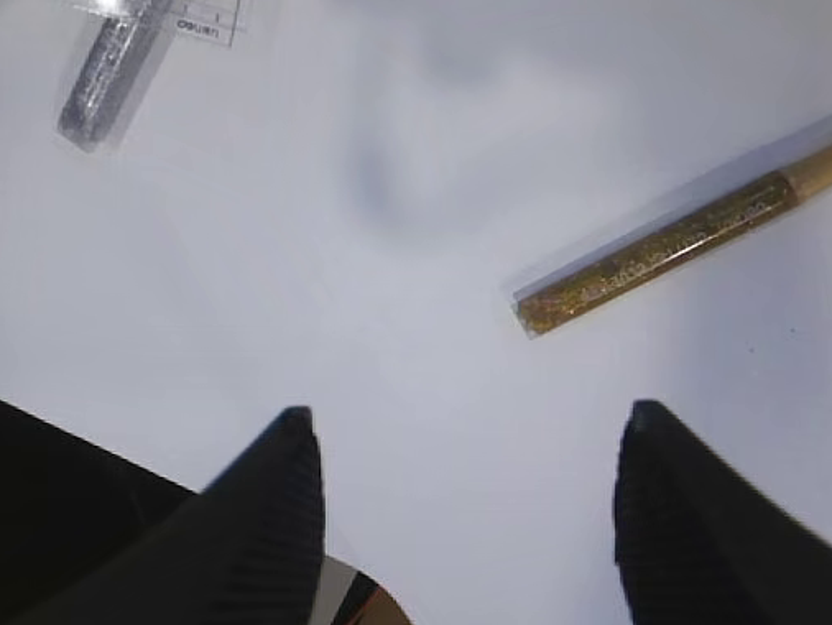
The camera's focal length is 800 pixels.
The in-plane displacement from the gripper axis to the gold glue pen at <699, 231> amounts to 8 cm to the right and 3 cm down.
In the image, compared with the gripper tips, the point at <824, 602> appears lower.
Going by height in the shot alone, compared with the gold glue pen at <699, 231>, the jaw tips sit lower.
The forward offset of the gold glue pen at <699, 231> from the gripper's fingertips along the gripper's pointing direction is 14 cm.
